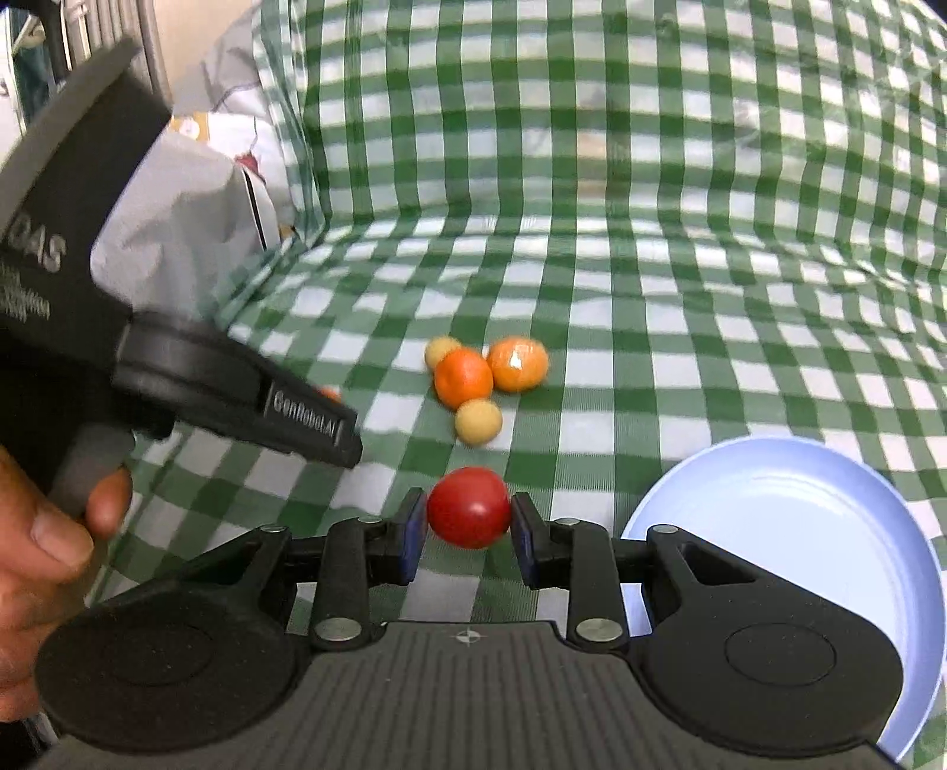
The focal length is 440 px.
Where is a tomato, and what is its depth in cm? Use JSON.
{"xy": [468, 506], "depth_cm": 13.5}
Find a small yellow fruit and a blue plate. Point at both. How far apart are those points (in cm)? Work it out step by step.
Small yellow fruit: at (478, 420), depth ≈ 25.4 cm
Blue plate: at (804, 512), depth ≈ 18.6 cm
Offset across the image ≈ 18.6 cm
Depth offset = 25.4 − 18.6 = 6.8 cm
Total distance = √(offset across the image² + depth offset²) = √(18.6² + 6.8²) = 19.8 cm
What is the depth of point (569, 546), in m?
0.096
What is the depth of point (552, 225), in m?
0.451
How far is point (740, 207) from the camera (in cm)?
41.4
